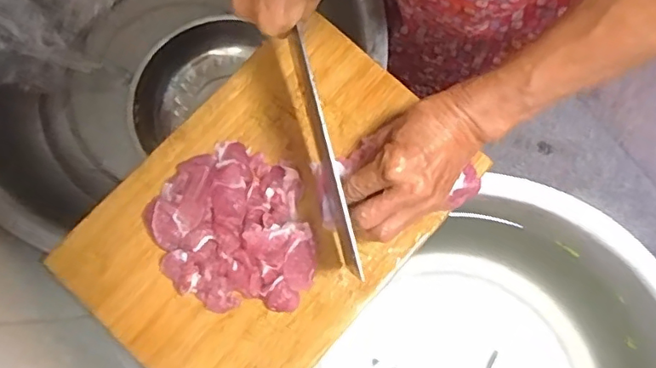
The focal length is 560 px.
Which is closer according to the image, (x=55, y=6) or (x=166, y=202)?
(x=166, y=202)

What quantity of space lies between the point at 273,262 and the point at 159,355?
12.6 cm

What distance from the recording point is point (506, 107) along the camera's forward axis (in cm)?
39.9

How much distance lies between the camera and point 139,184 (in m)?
0.485

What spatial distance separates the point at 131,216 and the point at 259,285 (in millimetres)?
128

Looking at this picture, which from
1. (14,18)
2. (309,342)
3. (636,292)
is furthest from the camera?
(14,18)

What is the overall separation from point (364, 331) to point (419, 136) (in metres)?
0.248

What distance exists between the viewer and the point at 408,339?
0.578 m

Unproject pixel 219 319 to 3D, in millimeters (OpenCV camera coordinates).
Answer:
(-91, 114, 467)

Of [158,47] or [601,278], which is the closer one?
[601,278]

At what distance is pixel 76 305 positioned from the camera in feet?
1.762

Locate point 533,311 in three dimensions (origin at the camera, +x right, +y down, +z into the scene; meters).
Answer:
(0.207, 0.129, 0.568)

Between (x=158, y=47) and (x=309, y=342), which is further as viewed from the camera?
(x=158, y=47)

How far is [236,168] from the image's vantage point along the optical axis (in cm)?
46.8

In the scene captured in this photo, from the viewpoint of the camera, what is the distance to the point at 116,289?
1.542ft

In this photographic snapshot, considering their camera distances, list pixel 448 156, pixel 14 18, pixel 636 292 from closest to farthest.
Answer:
1. pixel 448 156
2. pixel 636 292
3. pixel 14 18

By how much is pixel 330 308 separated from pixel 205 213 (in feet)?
0.425

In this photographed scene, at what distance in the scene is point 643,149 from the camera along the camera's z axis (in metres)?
1.175

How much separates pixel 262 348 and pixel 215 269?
0.076 m

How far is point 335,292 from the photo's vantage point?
0.469m

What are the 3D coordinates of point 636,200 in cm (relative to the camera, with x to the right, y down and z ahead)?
(62.8, 3.3, 114.8)

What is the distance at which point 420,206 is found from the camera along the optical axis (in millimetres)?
422

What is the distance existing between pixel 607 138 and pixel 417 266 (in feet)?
2.514
